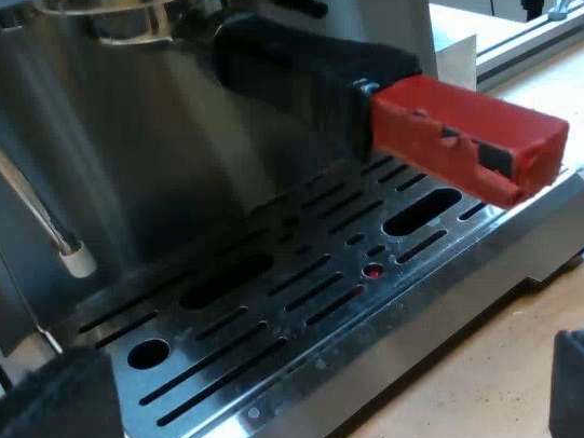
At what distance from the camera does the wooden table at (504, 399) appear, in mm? approx. 320mm
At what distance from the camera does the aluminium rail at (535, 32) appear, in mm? approx. 638mm
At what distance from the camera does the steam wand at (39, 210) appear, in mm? approx. 303mm
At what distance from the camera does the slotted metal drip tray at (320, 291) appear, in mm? approx. 323mm
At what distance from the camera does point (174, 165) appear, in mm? approx. 343mm
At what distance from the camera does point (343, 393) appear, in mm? approx. 290mm
